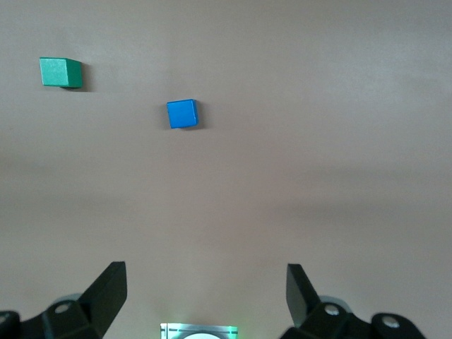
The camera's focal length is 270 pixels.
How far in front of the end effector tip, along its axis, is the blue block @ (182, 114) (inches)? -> 14.4 in.
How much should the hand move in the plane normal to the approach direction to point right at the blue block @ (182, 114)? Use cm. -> 7.0 cm to the left / 12.3 cm up.
